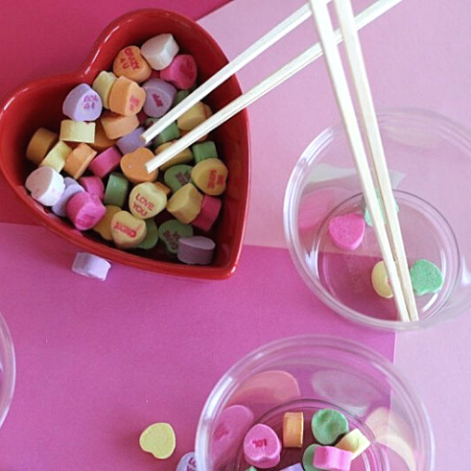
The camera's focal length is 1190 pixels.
Along the camera's viewing axis, the pink candy heart at pixel [262, 446] is 47.4cm out.
The photo places the purple candy heart at pixel [82, 104] at a depth of 48.8cm.
Looking at the surface at [390, 97] and the wooden chopstick at pixel [229, 70], the one further back is the surface at [390, 97].
Relative to the camera, the orange candy heart at pixel [131, 65] sits at a depth of 49.9cm.
